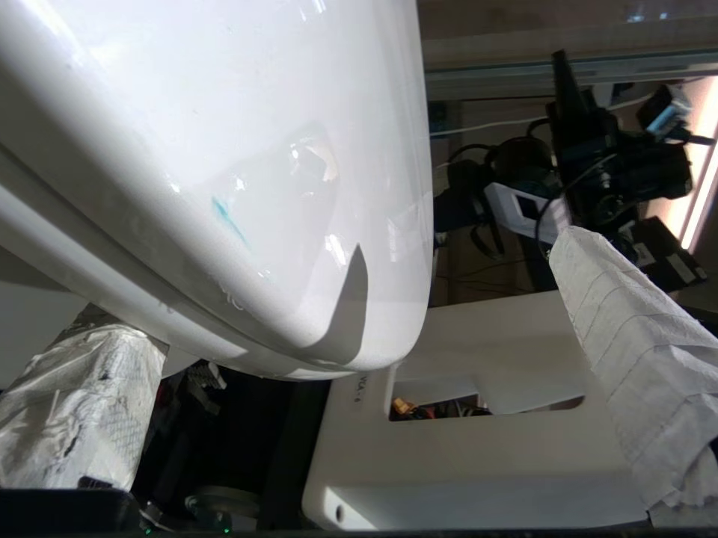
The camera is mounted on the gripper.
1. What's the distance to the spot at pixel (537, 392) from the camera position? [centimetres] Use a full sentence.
The spot at pixel (537, 392) appears at a camera distance of 36.6 centimetres.
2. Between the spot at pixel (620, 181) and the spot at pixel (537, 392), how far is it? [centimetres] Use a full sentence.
The distance of the spot at pixel (537, 392) from the spot at pixel (620, 181) is about 30.6 centimetres.
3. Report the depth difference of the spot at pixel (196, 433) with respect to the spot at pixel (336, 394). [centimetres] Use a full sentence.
The distance from the camera to the spot at pixel (196, 433) minus the distance to the spot at pixel (336, 394) comes out to 15.5 centimetres.
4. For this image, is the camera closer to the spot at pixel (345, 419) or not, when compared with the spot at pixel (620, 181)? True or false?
True
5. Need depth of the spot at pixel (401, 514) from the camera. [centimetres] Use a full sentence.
Looking through the camera, the spot at pixel (401, 514) is about 34.7 centimetres away.
